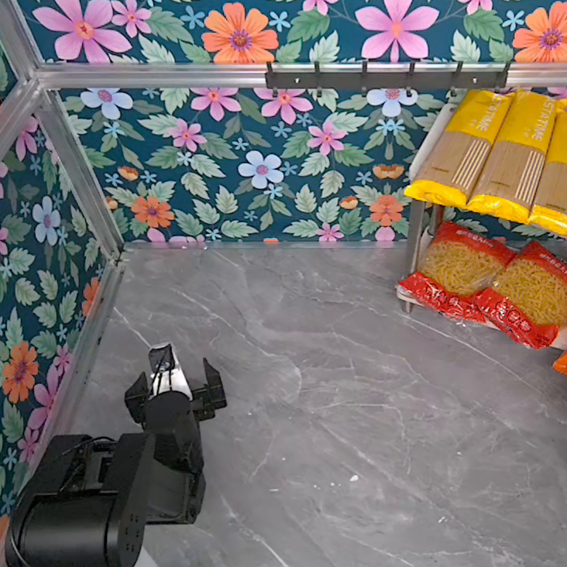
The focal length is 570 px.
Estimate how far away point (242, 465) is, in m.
0.930
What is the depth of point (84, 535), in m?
0.463
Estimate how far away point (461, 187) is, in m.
0.789
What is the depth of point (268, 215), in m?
1.214
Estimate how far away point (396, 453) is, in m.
0.943
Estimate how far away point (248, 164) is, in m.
1.112
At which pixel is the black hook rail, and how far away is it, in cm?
(362, 80), 94.0 cm
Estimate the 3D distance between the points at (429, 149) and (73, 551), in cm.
68.8
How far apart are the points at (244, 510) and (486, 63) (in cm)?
83.1
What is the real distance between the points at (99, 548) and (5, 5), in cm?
82.1
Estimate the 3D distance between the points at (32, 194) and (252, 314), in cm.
44.0
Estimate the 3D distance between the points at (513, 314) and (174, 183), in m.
0.709
